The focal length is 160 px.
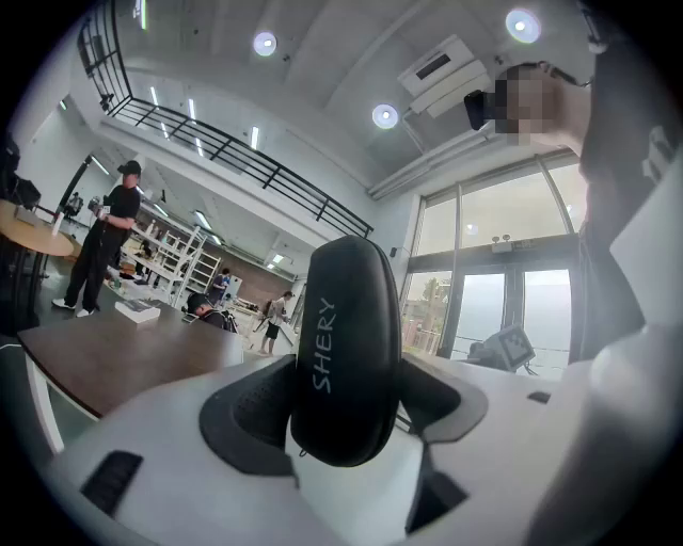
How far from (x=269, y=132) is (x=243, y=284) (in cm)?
546.6

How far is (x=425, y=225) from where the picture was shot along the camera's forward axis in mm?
3059

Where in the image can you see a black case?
(347, 351)

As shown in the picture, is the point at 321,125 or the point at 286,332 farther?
the point at 286,332

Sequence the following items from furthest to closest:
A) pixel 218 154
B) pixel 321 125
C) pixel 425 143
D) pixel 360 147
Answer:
pixel 360 147
pixel 321 125
pixel 425 143
pixel 218 154

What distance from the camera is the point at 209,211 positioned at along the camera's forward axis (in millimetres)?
3318

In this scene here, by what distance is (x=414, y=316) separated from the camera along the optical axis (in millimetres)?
2453

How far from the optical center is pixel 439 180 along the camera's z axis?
283.4cm

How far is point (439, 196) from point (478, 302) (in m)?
2.487

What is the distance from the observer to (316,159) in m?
3.463

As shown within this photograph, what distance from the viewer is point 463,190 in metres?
2.554

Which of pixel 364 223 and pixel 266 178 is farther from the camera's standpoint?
pixel 364 223

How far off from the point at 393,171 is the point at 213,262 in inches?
293.38

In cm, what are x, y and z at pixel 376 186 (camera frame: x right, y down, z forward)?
(83.5, -235.6, 394.0)

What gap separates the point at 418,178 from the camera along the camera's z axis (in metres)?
3.198

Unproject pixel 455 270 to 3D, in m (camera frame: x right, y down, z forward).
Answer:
(1.586, -0.058, 2.058)

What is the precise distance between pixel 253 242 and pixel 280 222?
2769 millimetres

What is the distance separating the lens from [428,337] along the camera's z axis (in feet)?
6.918
